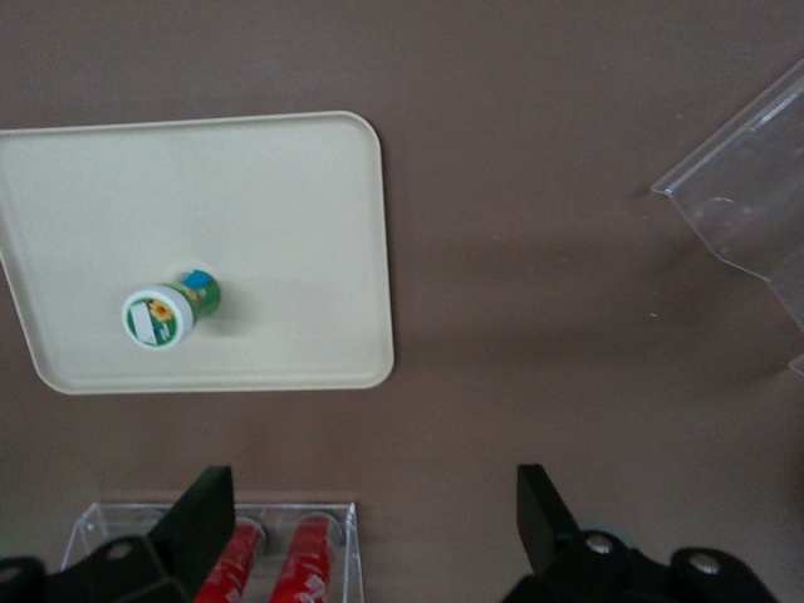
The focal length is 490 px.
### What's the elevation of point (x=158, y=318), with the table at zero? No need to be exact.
4 inches

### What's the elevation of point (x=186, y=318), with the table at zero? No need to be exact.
3 inches

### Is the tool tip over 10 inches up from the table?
yep

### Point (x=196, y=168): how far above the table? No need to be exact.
0 inches

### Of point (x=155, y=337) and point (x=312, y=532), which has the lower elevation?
point (x=312, y=532)

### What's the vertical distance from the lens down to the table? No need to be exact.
18 inches

